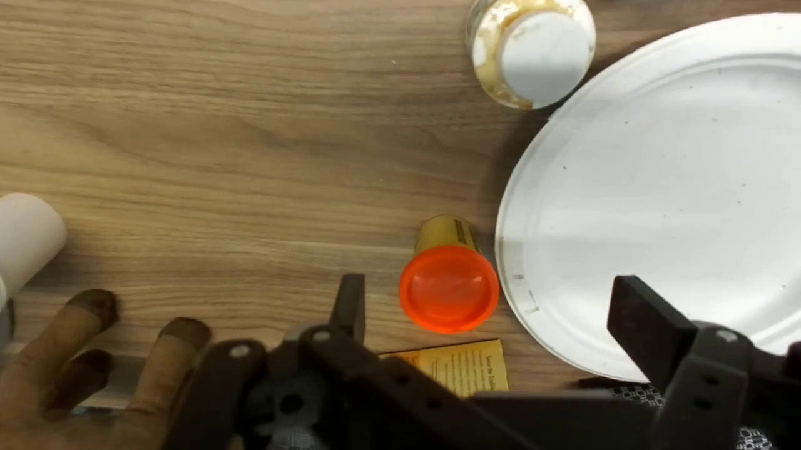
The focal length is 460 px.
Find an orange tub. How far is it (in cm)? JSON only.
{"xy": [449, 287], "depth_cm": 23.0}
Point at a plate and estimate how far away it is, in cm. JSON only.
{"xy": [645, 199], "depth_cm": 26.0}
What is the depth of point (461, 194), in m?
0.267
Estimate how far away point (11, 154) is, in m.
0.277
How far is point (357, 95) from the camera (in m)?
0.245
